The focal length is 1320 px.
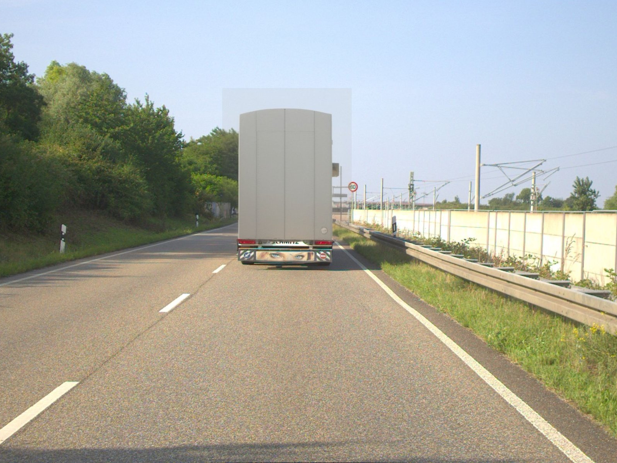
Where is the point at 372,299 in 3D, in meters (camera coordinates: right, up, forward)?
(1.11, -1.18, 23.02)

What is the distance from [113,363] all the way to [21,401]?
2.64 meters

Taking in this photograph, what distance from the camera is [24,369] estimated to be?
12.6 metres

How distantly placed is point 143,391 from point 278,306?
32.5ft

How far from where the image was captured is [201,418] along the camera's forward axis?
9806 millimetres

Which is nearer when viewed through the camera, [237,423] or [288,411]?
[237,423]

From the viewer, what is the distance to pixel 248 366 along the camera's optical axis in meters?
12.9

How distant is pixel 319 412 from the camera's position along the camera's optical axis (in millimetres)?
10162

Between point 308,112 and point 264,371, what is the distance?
64.6 ft

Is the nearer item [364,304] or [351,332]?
[351,332]

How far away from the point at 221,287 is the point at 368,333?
31.8 feet

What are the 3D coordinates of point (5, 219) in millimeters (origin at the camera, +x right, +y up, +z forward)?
(-10330, 399, 44941)

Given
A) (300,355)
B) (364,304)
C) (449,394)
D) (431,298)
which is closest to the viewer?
(449,394)

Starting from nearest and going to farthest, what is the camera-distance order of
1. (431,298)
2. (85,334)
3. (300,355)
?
1. (300,355)
2. (85,334)
3. (431,298)

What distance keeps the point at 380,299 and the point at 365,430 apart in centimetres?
1381

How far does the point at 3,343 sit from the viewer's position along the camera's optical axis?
14.8 metres

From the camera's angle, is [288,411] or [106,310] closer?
[288,411]

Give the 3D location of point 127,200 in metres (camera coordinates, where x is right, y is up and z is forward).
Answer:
(-10.41, 1.75, 76.13)

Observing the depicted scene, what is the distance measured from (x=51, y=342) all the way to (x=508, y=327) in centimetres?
543

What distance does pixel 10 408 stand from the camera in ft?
33.5

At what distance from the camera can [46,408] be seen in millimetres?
10112

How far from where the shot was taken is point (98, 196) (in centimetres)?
7558

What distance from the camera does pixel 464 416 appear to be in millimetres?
10028
